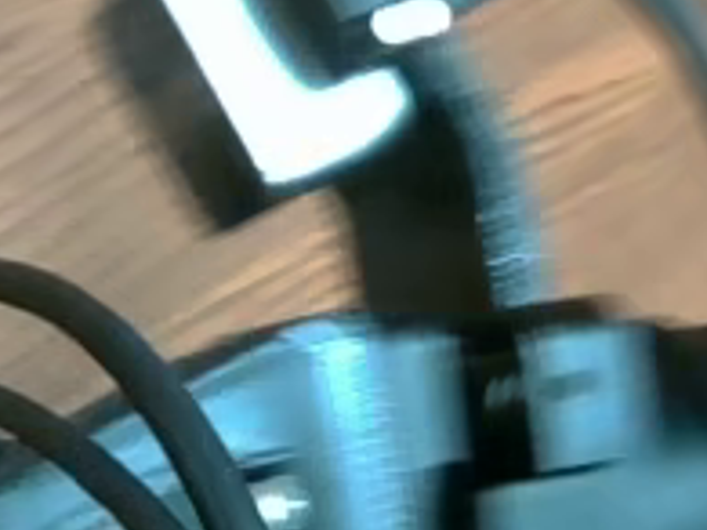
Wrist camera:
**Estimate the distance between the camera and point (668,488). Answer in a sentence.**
By my estimate, point (668,488) is 16.0 cm from the camera.

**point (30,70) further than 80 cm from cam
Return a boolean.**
false

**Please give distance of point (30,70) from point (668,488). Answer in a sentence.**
The vector from point (30,70) to point (668,488) has a length of 33.1 cm.

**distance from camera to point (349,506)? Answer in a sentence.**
By my estimate, point (349,506) is 13.2 cm from the camera.

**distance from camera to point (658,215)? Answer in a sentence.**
From the lens, point (658,215) is about 70.6 cm away.

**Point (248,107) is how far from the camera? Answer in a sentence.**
The camera is separated from point (248,107) by 16.6 cm.

